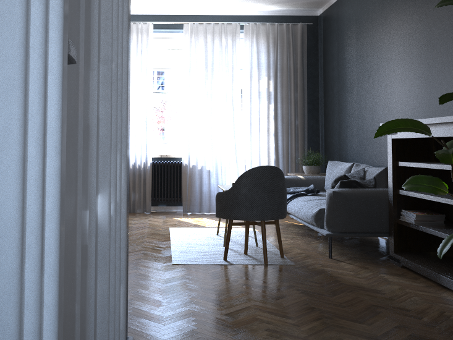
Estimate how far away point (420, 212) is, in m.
4.333
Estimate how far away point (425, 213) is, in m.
4.337
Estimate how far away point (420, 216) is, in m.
4.339
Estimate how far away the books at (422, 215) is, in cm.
434.1
